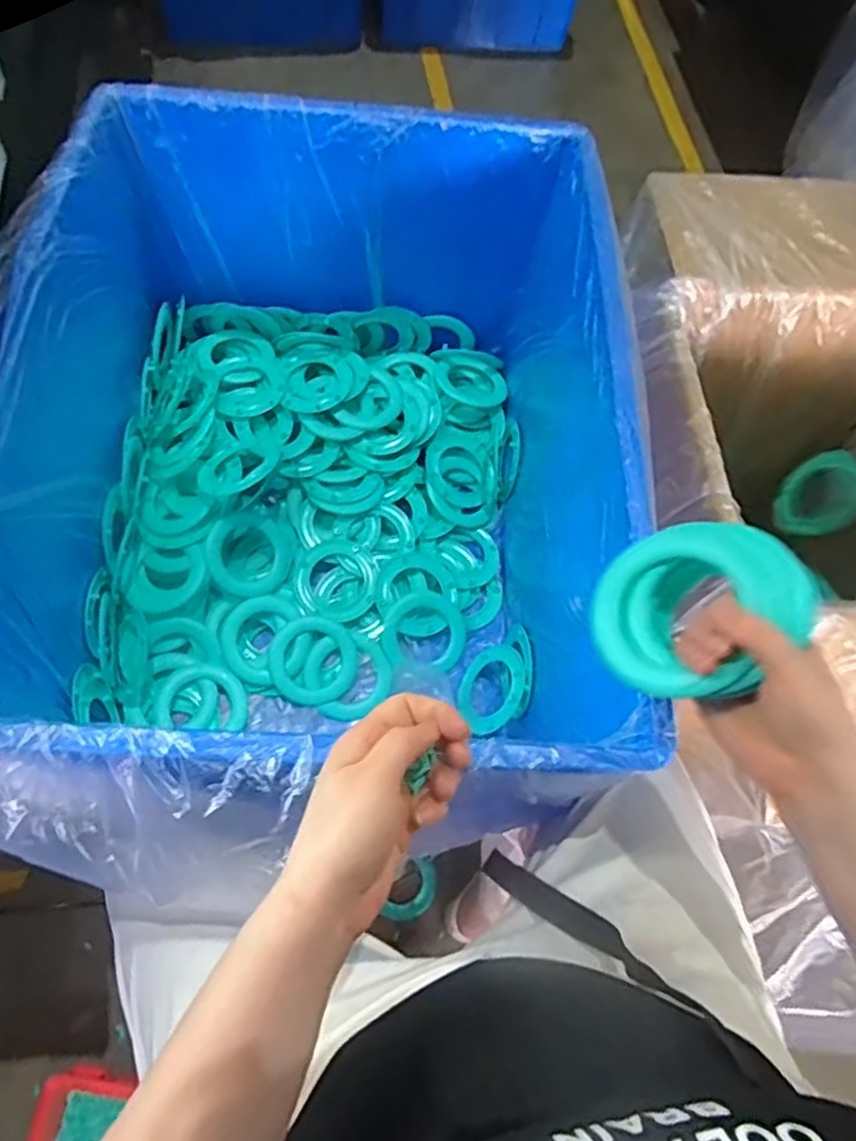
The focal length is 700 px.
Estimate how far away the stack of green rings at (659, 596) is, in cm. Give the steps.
Edge pixels: (591, 603), (824, 603)
Physical size ≈ 14.5 cm
Size in pixels = 824 - 591 = 233 px
Distance from the camera = focal length · physical size / size in pixels = 700 · 14.5 / 233 = 43.6 cm
